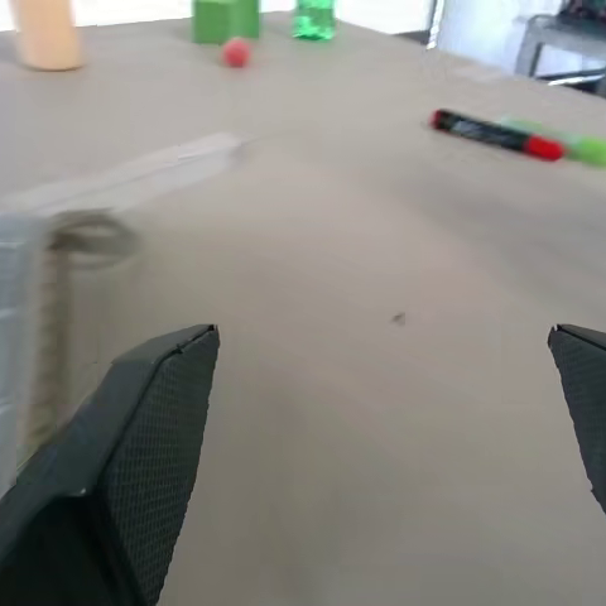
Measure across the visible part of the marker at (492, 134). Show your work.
Actual span: about 12.7 cm
Opposite edges: (432, 117), (564, 154)
Span in pixels = sqrt((564 - 432)^2 + (154 - 117)^2) = 137 px
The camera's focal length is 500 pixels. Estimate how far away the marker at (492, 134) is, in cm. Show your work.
Distance = focal length * actual span / span in pixels = 500 * 12.7 / 137 = 46.4 cm
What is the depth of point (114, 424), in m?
0.06
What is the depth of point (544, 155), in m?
0.46
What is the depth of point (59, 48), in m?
0.49
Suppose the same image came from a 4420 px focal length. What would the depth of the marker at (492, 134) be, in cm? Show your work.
Distance = focal length * actual span / span in pixels = 4420 * 12.7 / 137 = 409.7 cm
